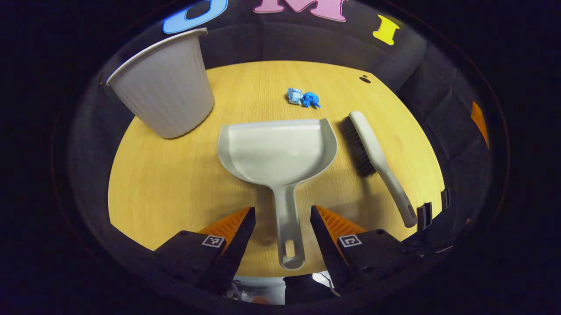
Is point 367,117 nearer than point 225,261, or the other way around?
point 225,261

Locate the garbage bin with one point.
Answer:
(165,83)

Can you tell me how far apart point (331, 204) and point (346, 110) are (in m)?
0.24

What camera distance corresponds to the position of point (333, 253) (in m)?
0.07

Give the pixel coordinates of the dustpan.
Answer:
[278,150]

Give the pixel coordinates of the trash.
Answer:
(306, 98)

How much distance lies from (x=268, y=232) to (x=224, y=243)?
11.5 cm

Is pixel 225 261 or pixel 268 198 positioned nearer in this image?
pixel 225 261

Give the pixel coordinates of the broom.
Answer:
(377,162)

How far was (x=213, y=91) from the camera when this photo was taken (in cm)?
31.4

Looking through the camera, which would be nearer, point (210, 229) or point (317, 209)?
point (210, 229)

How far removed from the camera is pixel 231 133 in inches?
9.03

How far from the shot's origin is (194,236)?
0.219 ft

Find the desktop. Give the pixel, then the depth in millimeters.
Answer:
(166, 192), 186 millimeters

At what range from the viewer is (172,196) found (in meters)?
0.18

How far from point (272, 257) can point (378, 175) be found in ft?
0.76

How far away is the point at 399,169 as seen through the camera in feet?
0.69

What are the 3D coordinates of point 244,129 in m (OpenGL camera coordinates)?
(-0.061, 0.061, -0.232)

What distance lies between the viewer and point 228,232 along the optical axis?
8.5 cm

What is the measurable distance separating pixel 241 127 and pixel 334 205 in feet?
0.69

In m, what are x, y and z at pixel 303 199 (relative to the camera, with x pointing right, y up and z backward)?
(0.034, -0.064, -0.191)

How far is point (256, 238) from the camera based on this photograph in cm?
16.4
